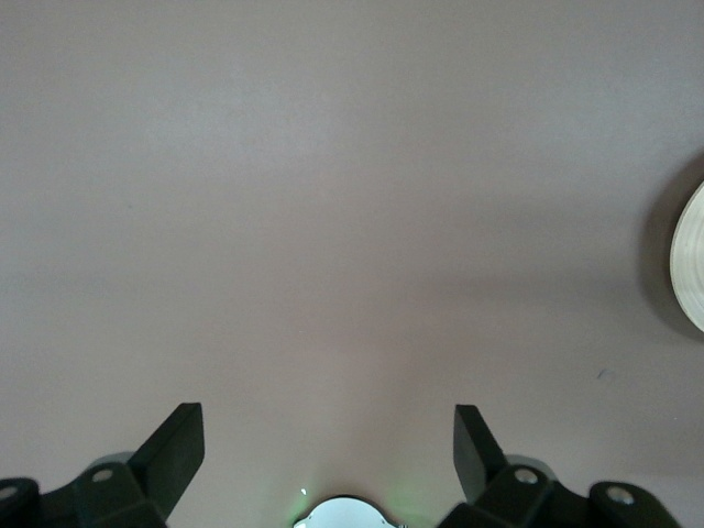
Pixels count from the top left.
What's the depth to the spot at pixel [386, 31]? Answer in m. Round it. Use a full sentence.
The camera sees the spot at pixel [386, 31] at a depth of 0.55 m.
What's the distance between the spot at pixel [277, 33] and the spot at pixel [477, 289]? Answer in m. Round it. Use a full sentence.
From the spot at pixel [277, 33] to the spot at pixel [477, 289] it is 0.45 m.
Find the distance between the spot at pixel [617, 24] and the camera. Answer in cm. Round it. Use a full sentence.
Looking through the camera, the spot at pixel [617, 24] is about 53 cm away.
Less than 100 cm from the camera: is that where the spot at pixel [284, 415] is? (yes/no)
yes
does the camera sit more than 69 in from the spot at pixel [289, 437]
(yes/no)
no
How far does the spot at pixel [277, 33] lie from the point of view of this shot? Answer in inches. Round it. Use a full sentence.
From the lens, the spot at pixel [277, 33] is about 22 in away.
